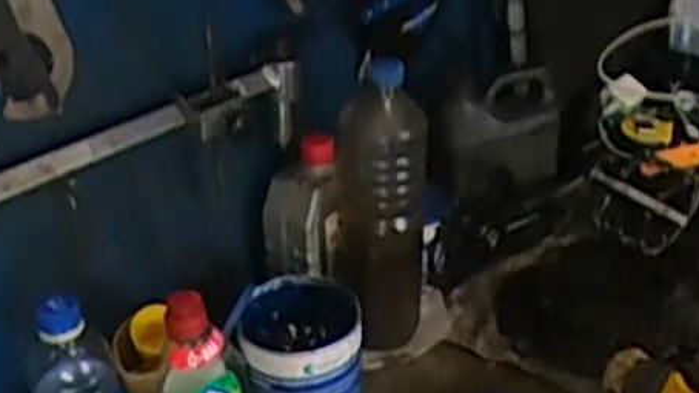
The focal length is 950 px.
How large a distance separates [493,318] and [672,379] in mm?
180

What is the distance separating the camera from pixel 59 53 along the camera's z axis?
2.161ft

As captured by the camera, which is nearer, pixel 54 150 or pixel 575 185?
pixel 54 150

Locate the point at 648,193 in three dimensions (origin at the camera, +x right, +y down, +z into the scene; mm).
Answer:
(308, -3, 964)

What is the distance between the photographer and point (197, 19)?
719 millimetres

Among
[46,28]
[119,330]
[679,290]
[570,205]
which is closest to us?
[46,28]

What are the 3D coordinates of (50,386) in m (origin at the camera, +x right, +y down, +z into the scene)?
(-0.217, 0.137, 0.693)

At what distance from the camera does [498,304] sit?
0.900 metres

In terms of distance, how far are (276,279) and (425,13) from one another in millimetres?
294

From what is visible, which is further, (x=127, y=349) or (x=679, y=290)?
(x=679, y=290)

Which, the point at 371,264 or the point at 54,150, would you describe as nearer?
the point at 54,150

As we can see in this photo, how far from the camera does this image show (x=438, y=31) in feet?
3.064

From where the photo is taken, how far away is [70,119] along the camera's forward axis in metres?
0.663

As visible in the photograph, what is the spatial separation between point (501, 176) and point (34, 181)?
0.461 metres

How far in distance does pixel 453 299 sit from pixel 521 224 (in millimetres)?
115

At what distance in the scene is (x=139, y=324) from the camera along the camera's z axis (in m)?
0.761

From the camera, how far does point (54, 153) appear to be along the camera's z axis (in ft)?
2.159

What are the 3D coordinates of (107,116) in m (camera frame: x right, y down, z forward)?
(-0.174, -0.058, 0.688)

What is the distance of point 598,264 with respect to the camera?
95.8 cm

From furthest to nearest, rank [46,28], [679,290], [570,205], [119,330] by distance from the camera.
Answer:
[570,205], [679,290], [119,330], [46,28]

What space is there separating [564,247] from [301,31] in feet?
1.196

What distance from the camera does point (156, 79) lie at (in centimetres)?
71.4

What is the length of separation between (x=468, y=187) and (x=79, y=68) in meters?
0.432
